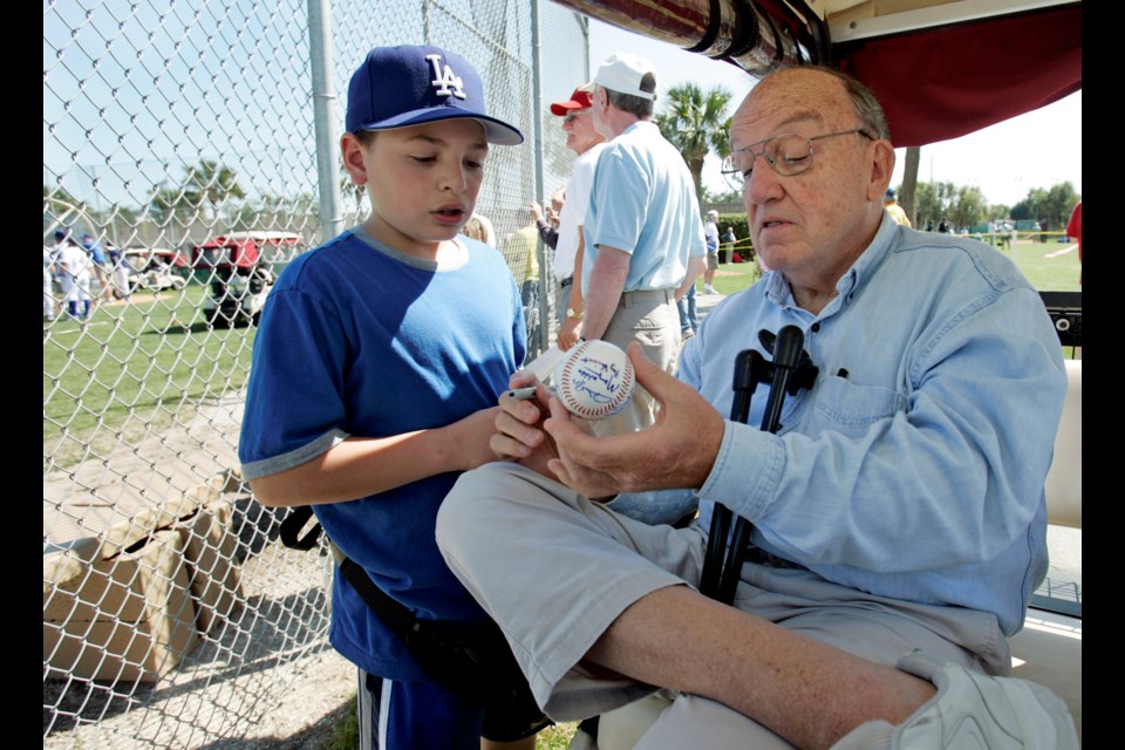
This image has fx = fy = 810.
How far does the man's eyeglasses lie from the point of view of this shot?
The man's eyeglasses has a depth from the camera of 39.3 inches.
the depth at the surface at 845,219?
The surface at 845,219 has a depth from the camera of 39.0 inches.
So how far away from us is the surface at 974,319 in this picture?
The range from the camera to the surface at 974,319 is 33.8 inches.
